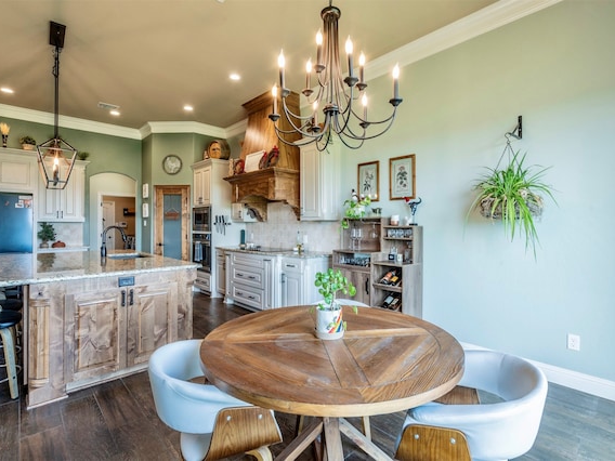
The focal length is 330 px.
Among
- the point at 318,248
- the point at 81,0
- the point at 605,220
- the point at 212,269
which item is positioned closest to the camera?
the point at 605,220

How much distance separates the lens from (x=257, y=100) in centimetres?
500

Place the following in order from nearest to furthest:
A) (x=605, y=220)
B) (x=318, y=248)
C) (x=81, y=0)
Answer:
(x=605, y=220), (x=81, y=0), (x=318, y=248)

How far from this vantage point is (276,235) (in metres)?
5.59

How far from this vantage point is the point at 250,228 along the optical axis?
20.3 ft

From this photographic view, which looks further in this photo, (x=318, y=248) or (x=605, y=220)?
(x=318, y=248)

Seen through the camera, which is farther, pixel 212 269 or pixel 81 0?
pixel 212 269

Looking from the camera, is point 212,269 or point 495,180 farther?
point 212,269

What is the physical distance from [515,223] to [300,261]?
2435 millimetres

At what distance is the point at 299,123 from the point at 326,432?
454cm

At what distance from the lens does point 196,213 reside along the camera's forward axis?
626 centimetres

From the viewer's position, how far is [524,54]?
2773mm

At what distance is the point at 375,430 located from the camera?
80.1 inches

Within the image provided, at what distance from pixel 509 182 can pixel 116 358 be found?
3.52m

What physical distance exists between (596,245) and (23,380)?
4.62 m

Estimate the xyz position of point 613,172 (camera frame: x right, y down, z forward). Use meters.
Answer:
(2.26, -0.43, 2.36)

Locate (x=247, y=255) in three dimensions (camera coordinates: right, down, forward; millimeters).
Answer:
(-907, 387, 4957)

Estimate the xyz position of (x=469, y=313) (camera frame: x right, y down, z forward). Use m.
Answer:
(1.58, 0.81, 3.14)

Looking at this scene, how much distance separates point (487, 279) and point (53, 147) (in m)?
4.37

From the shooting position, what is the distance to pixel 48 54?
149 inches

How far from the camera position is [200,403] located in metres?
1.25

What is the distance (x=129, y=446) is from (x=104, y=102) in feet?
16.8

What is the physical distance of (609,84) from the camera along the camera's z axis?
7.80 feet
